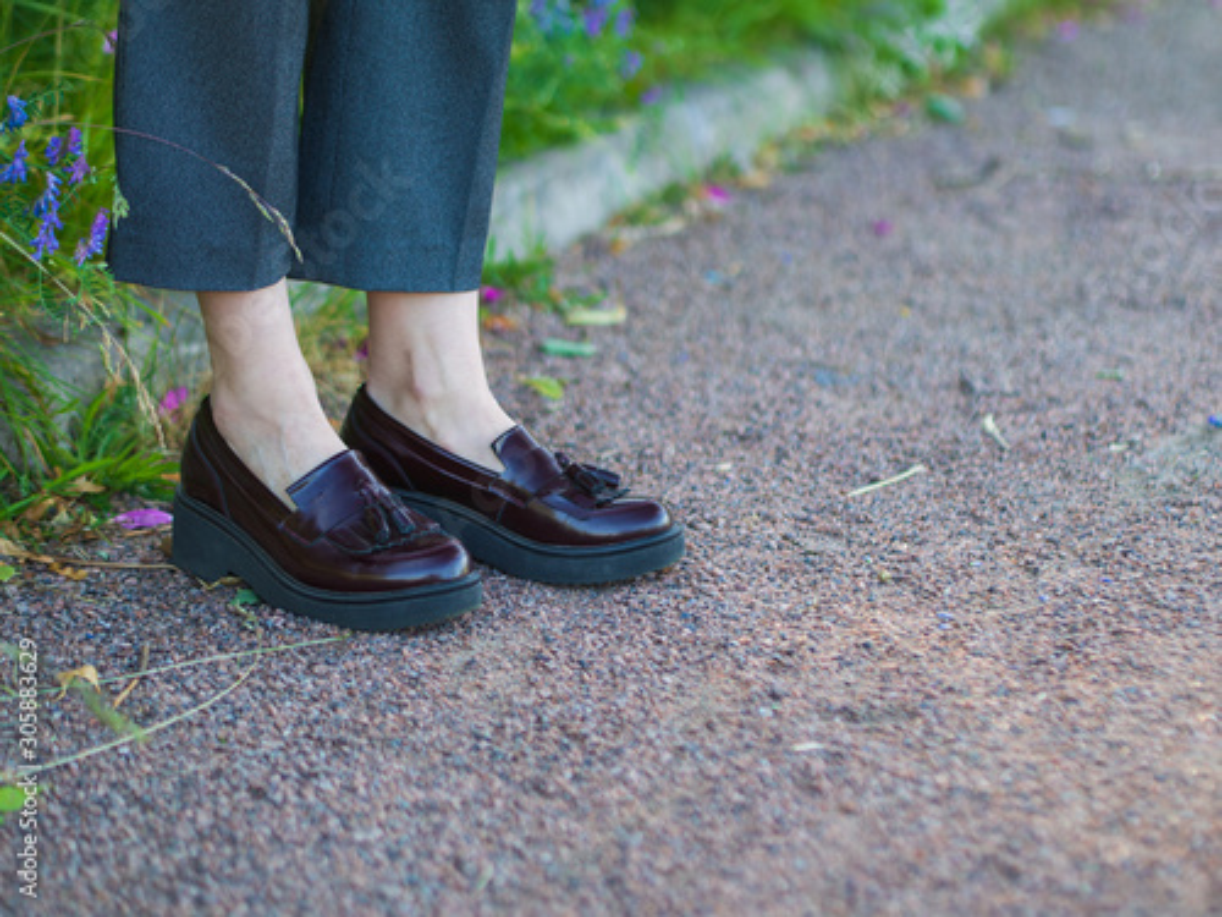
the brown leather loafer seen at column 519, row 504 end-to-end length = 0.8 feet.
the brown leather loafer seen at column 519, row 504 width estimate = 0.3 feet.
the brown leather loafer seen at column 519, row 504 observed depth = 4.4 feet.
